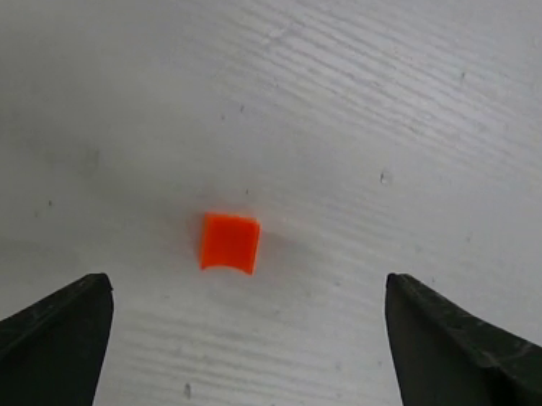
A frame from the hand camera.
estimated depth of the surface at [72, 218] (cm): 16.2
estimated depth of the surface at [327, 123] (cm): 17.1
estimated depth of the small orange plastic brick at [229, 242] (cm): 16.8
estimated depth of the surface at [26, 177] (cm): 15.8
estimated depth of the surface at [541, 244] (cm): 19.6
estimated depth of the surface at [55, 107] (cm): 15.5
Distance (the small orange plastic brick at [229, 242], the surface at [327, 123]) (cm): 4.6
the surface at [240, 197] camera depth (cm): 17.1
